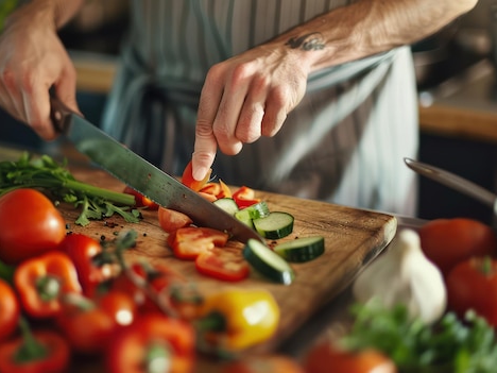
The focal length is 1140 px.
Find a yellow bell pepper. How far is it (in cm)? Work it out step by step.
Location: (238, 319)
Endpoints: (198, 327), (279, 309)
Size in the image = √((279 - 198)² + (327 - 309)²) = 83 px
Real size ≈ 6.2 cm
Depth = focal length · real size / size in the image = 1140 · 6.2 / 83 = 85.2 cm
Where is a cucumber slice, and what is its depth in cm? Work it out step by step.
Location: (302, 249)
Endpoints: (275, 252), (324, 246)
Size in the image = √((324 - 275)² + (252 - 246)²) = 49 px
Real size ≈ 4.2 cm
Depth = focal length · real size / size in the image = 1140 · 4.2 / 49 = 97.7 cm
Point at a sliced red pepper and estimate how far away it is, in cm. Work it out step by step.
Location: (46, 283)
Endpoints: (24, 310), (67, 255)
Size in the image = √((67 - 24)² + (310 - 255)²) = 70 px
Real size ≈ 5.3 cm
Depth = focal length · real size / size in the image = 1140 · 5.3 / 70 = 86.3 cm
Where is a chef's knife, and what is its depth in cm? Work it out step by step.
Location: (143, 173)
Endpoints: (50, 116), (262, 239)
Size in the image = √((262 - 50)² + (239 - 116)²) = 245 px
Real size ≈ 23.2 cm
Depth = focal length · real size / size in the image = 1140 · 23.2 / 245 = 108.0 cm
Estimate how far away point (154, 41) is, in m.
1.351
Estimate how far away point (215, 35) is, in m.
1.292
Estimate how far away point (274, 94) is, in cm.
102.2
